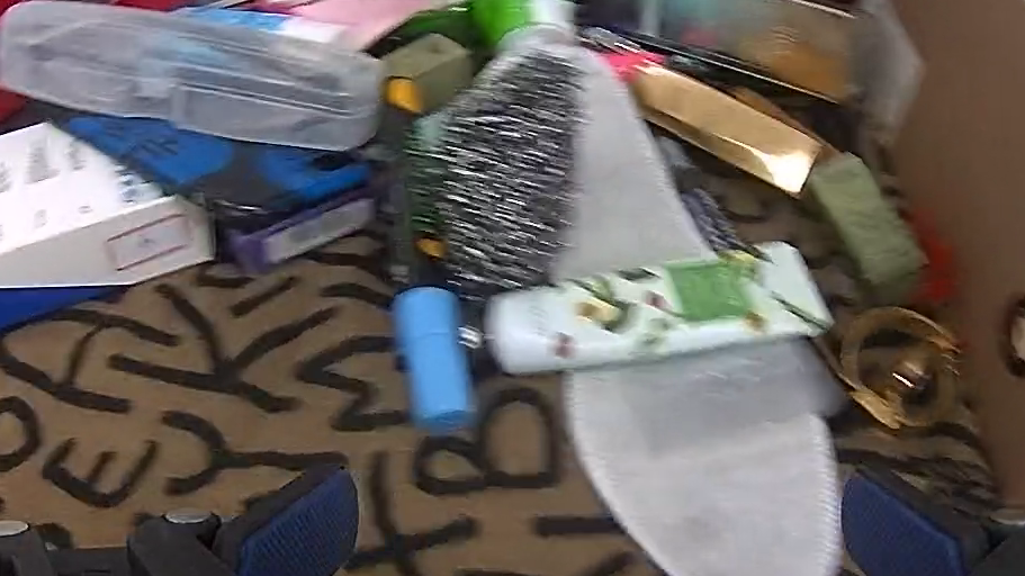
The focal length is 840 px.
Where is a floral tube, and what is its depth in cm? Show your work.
Pixel: (656, 306)
Opposite edges: (484, 338), (817, 286)
Size in the image = sqrt((817 - 484)**2 + (338 - 286)**2) = 337 px
Real size ~ 10.6 cm
Distance from the camera = focal length * real size / size in the image = 840 * 10.6 / 337 = 26.4 cm
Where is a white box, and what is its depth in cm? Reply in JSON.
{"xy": [37, 216], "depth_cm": 22.4}
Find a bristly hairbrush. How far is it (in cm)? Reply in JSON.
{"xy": [510, 171], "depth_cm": 24.7}
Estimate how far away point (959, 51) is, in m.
0.284
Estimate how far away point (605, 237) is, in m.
0.276
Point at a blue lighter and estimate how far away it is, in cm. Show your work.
Pixel: (437, 357)
Opposite edges: (420, 287), (446, 432)
Size in the image = sqrt((446 - 420)**2 + (432 - 287)**2) = 147 px
Real size ~ 4.4 cm
Distance from the camera = focal length * real size / size in the image = 840 * 4.4 / 147 = 25.1 cm
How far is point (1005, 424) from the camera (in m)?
0.238
